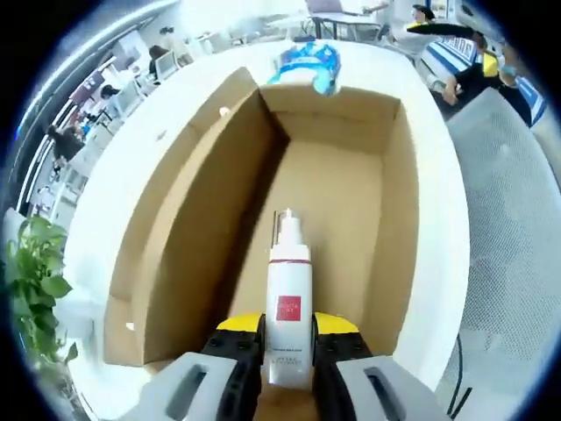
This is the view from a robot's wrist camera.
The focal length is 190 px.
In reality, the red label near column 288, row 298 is 1.3 centimetres wide.
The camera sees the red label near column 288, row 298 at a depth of 10.0 centimetres.
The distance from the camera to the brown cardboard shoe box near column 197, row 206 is 13.4 centimetres.
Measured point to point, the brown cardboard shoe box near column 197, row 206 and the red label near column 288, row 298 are 9.9 centimetres apart.
